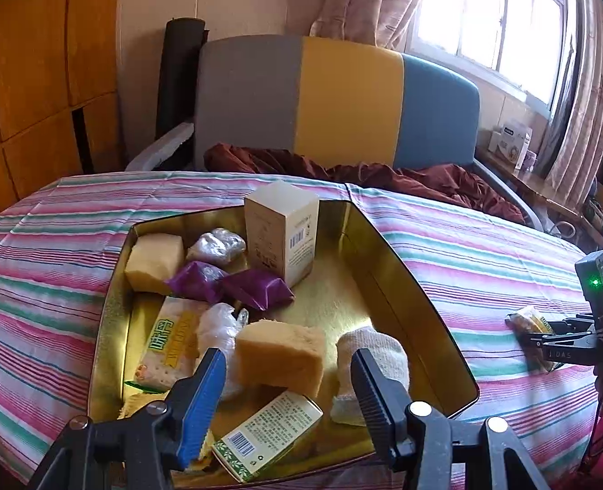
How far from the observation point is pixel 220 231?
0.308 metres

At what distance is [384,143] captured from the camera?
37.77 inches

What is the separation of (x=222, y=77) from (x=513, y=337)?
108.0 cm

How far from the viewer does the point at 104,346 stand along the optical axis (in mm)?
167

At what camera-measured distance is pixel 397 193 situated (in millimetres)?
530

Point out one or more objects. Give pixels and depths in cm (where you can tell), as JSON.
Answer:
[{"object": "cream cardboard box", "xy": [283, 232], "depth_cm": 23.9}, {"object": "tray", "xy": [421, 307], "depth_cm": 23.3}, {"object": "yellow sponge block", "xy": [278, 357], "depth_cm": 16.4}, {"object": "packet", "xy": [527, 319]}]

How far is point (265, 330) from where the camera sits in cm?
18.5

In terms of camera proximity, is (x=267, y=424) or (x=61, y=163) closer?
(x=267, y=424)

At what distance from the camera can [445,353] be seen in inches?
7.83

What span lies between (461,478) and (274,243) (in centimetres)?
27.1

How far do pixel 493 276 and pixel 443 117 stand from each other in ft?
2.686

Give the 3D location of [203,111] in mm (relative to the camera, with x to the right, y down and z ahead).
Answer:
(-350, -503, 902)

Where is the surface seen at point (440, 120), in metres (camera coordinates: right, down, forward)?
(0.538, -0.501, 0.918)

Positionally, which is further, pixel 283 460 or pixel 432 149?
pixel 432 149

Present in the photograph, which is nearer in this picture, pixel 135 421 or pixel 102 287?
pixel 135 421

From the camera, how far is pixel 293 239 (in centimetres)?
25.4

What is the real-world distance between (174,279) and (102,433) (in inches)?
8.05

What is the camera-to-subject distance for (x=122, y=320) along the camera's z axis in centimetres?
21.6
